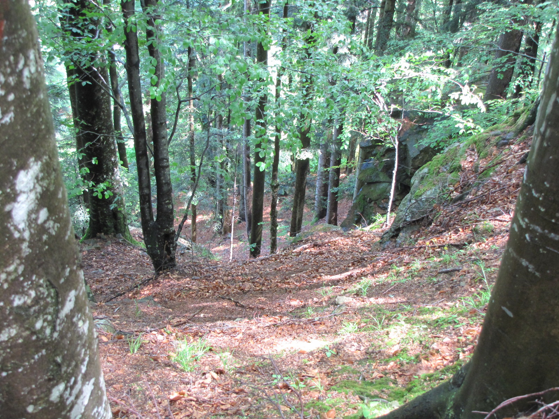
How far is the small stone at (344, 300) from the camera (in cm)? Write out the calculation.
Endpoints: (335, 301), (353, 298)
True size ≈ 23.6 cm
Apparent size = √((353 - 335)² + (301 - 298)²) = 18 px
Focal length ≈ 340 px
Distance = focal length · true size / apparent size = 340 · 23.6 / 18 = 445.8 cm
